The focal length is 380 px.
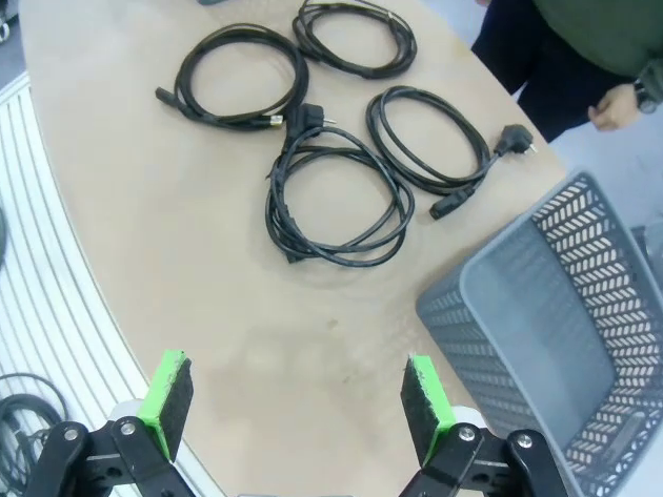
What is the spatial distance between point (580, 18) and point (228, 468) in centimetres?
86.3

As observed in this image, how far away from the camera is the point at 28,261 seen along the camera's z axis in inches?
18.83

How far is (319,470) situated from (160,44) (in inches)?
22.03

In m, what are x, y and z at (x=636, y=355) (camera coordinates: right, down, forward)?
(0.396, 0.137, 0.371)

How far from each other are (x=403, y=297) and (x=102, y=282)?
323mm

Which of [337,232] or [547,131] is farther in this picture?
[547,131]

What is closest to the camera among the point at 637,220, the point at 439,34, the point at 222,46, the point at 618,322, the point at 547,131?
the point at 618,322

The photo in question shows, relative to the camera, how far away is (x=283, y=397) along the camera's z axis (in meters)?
0.357

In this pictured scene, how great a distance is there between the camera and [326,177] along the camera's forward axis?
1.383ft

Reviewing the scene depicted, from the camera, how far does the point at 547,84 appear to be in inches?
27.44

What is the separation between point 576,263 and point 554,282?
38mm

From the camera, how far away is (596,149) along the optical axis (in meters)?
1.652

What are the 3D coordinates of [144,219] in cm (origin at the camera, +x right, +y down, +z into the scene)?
(-20.1, -3.2, 38.0)

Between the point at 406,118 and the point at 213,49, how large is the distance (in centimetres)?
27.0

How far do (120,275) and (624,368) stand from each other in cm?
63.9

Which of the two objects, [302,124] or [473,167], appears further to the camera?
[473,167]

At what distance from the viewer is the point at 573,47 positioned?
56.7 centimetres

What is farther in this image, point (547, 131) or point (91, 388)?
point (547, 131)

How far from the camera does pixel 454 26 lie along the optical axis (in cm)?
162.9

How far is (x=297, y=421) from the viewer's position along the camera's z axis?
353mm

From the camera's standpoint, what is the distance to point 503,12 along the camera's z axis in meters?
0.674

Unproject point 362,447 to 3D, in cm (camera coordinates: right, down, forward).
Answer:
(3.2, 20.2, 35.4)

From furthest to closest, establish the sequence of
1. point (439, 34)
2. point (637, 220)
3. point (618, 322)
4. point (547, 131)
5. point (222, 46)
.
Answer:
1. point (637, 220)
2. point (547, 131)
3. point (439, 34)
4. point (222, 46)
5. point (618, 322)
